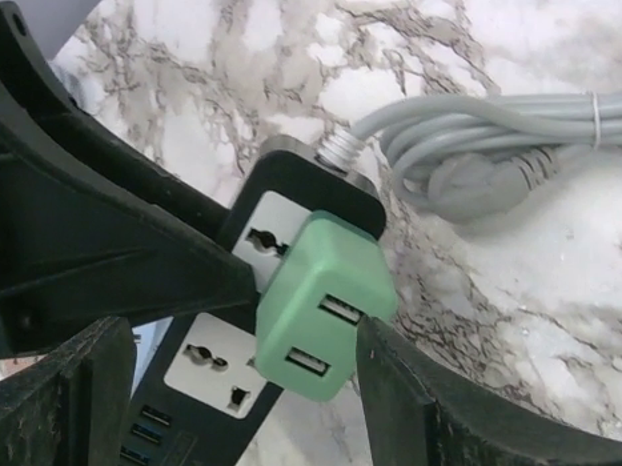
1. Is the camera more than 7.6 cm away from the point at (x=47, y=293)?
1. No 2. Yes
2
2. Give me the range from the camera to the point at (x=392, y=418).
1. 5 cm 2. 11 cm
2
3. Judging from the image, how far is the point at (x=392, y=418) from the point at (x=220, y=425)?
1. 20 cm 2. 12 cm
2
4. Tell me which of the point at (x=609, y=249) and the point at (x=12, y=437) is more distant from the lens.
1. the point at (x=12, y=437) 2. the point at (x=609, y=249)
2
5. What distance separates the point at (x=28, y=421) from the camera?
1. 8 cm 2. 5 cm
1
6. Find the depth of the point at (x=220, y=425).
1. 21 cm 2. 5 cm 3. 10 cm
1
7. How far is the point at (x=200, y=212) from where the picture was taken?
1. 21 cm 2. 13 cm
1
